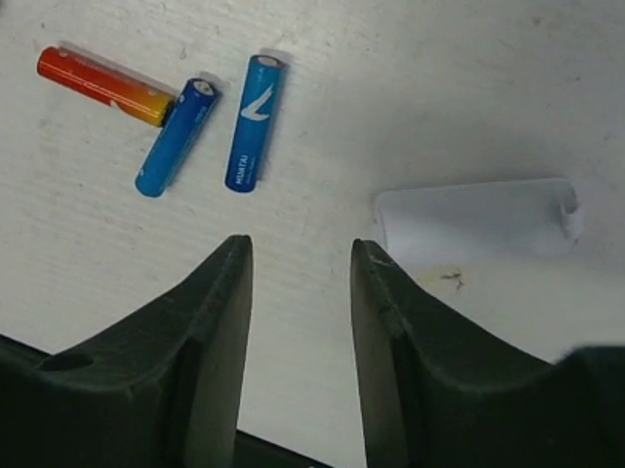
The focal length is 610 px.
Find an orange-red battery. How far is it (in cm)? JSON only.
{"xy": [102, 85], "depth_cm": 18.9}
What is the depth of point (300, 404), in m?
0.238
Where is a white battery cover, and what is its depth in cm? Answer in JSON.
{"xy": [476, 222], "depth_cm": 18.8}
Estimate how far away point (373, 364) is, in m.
0.095
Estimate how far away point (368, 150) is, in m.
0.187
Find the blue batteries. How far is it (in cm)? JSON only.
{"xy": [254, 123], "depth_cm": 18.1}
